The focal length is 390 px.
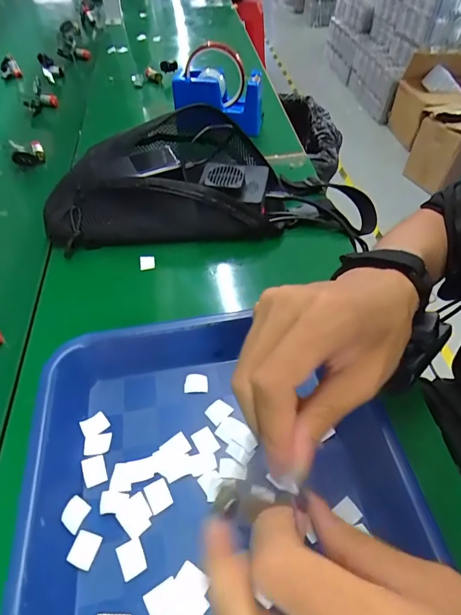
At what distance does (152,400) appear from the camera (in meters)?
0.325

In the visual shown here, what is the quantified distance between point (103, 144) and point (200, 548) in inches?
17.53

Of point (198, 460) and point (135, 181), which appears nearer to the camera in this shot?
point (198, 460)

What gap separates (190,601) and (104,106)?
0.769 m

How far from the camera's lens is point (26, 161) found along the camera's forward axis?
1.815 feet

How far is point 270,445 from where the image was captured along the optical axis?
0.552 ft

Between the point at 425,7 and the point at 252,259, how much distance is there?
233.2 centimetres

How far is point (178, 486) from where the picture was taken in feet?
0.909

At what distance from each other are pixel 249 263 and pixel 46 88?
2.278 ft

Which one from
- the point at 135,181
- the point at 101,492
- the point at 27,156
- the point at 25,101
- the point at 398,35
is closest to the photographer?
the point at 101,492

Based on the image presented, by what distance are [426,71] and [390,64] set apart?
0.907 feet

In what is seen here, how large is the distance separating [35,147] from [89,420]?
17.60 inches

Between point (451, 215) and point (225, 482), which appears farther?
point (451, 215)

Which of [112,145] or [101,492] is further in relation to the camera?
[112,145]

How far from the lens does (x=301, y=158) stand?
0.554m

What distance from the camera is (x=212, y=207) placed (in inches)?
16.68

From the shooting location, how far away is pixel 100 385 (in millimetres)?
330

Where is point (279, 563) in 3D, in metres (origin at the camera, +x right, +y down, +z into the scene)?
(0.015, 0.078, 0.117)

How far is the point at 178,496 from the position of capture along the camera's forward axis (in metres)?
0.274

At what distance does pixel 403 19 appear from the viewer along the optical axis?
2.145 meters

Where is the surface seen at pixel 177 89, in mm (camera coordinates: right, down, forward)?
(-78, -320, 568)

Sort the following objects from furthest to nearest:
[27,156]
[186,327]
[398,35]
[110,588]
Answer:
[398,35]
[27,156]
[186,327]
[110,588]

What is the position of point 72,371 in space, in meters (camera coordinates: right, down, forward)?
(-0.131, 0.053, 0.322)
